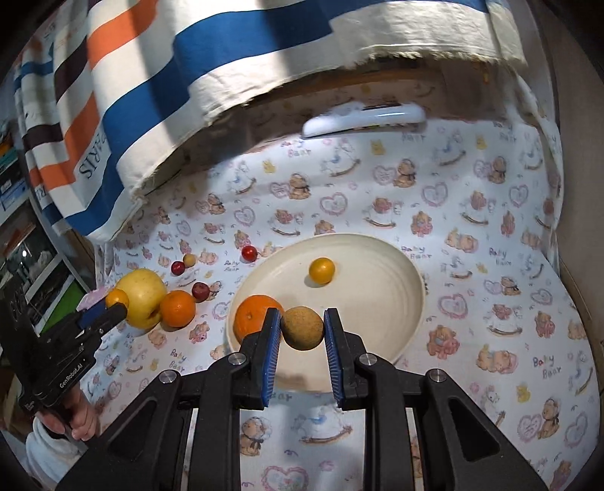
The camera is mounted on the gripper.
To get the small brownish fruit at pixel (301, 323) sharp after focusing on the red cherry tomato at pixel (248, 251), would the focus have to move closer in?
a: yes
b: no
a
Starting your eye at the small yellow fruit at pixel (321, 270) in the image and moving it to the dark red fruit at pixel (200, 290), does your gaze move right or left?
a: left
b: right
a
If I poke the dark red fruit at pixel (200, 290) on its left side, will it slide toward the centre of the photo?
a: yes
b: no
a
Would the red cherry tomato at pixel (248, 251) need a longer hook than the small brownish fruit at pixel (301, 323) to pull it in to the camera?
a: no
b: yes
b
